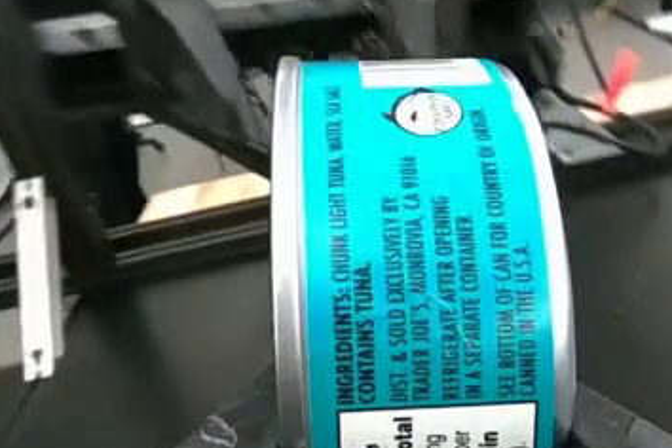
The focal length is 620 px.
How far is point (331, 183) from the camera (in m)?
0.07
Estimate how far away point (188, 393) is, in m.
0.38
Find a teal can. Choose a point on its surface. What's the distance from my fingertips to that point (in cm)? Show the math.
Where the fingertips would meet: pixel (414, 371), depth ≈ 10.9 cm
Teal can: pixel (414, 310), depth ≈ 6.8 cm
Forward = object depth − fingertip depth = 6.8 − 10.9 = -4.1 cm
Right of the fingertips ≈ -0.4 cm
Down from the fingertips ≈ -1.4 cm
Distance = √(forward² + right² + down²) = √((-4.1)² + (-0.4)² + (-1.4)²) = 4.4 cm
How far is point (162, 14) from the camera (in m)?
0.17
